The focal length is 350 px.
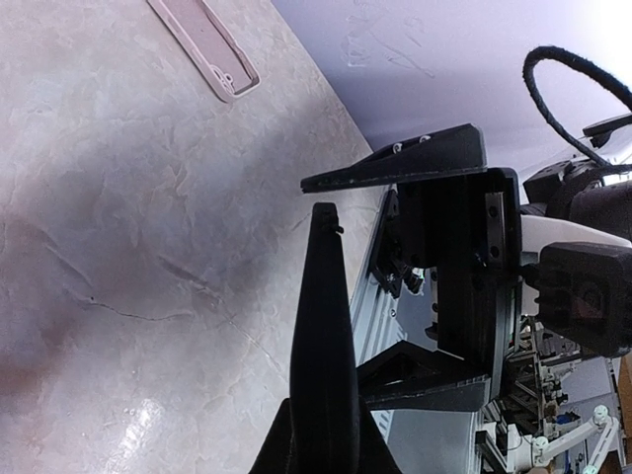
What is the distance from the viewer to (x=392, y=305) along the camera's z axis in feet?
1.489

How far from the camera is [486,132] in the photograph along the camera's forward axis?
0.593m

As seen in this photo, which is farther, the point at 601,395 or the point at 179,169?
the point at 601,395

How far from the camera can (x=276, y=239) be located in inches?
12.28

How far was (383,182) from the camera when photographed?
137 millimetres

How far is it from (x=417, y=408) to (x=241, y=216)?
0.666 feet

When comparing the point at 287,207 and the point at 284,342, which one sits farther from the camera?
the point at 287,207

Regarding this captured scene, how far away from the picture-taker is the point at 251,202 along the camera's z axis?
0.986 feet

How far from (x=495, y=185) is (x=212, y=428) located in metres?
0.221

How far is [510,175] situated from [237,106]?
0.265 meters

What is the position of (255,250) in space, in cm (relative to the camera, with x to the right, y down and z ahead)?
(-5.1, 1.1, 28.6)

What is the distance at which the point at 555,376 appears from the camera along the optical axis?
2.688 meters

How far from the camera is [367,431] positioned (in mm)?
70

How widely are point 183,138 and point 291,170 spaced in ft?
0.445

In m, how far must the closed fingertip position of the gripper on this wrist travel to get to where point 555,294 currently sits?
0.095

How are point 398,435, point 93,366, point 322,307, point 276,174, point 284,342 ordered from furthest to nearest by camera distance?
point 398,435
point 276,174
point 284,342
point 93,366
point 322,307

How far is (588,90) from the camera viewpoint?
47.2 centimetres

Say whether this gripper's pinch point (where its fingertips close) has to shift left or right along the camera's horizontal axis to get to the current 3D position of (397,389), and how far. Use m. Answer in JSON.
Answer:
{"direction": "right", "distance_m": 0.034}

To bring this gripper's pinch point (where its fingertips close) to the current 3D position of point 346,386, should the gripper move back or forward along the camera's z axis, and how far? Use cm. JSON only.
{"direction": "back", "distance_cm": 2.9}

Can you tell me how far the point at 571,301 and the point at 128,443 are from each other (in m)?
0.222

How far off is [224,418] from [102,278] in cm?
12.0

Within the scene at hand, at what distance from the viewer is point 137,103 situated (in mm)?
227

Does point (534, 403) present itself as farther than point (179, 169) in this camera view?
Yes

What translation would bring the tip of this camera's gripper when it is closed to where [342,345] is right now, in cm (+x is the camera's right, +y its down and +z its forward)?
(0.4, -2.8, -2.2)

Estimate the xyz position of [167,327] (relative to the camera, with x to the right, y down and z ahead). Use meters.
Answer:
(-0.094, 0.056, 0.200)

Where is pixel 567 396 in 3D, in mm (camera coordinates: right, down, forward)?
(2568, 1631, 2681)

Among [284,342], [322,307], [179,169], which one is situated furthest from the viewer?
[284,342]
